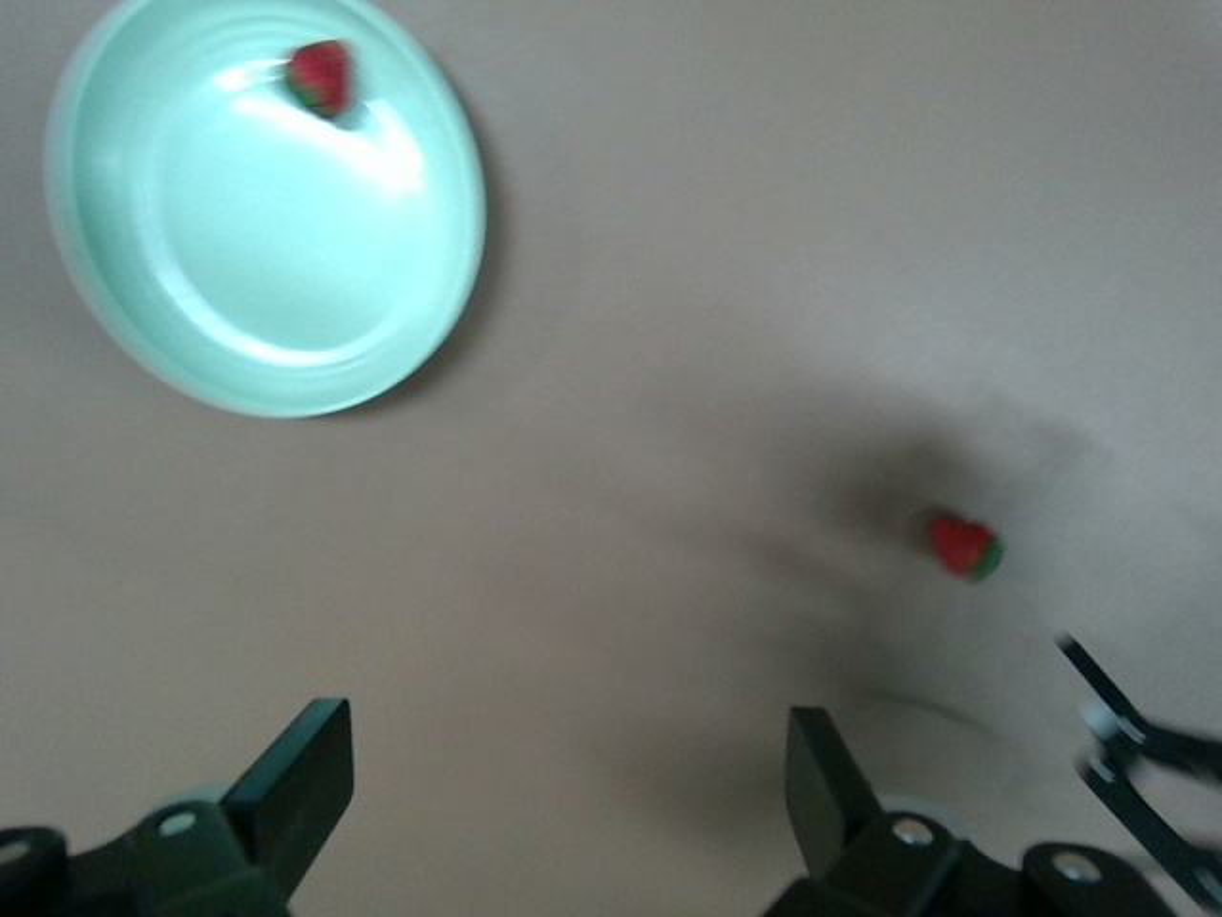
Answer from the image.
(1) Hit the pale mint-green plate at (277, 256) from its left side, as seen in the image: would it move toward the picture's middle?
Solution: yes
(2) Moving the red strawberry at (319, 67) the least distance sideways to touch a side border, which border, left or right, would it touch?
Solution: left
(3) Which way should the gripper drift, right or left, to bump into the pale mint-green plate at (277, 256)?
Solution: left
